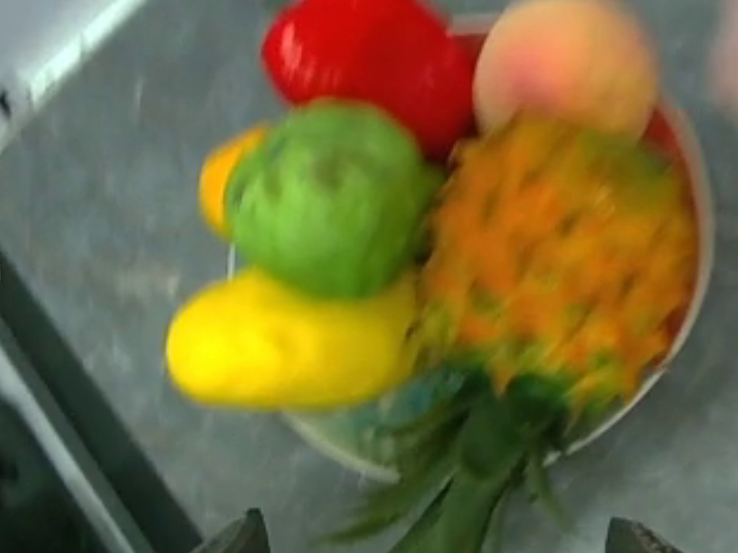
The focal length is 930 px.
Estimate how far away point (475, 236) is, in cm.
32.0
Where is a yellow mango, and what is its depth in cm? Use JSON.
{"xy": [255, 342], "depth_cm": 36.8}
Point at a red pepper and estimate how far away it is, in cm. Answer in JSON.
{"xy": [361, 39], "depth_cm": 37.7}
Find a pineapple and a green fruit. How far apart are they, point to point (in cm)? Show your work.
Pineapple: pixel (561, 229), depth: about 31.2 cm
Green fruit: pixel (328, 200), depth: about 31.1 cm
Offset across the image: about 7.8 cm
Depth offset = 31.2 - 31.1 = 0.1 cm
Total distance = sqrt(offset across the image^2 + depth offset^2) = sqrt(7.8^2 + 0.1^2) = 7.8 cm
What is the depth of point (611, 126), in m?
0.361
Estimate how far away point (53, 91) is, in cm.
52.5
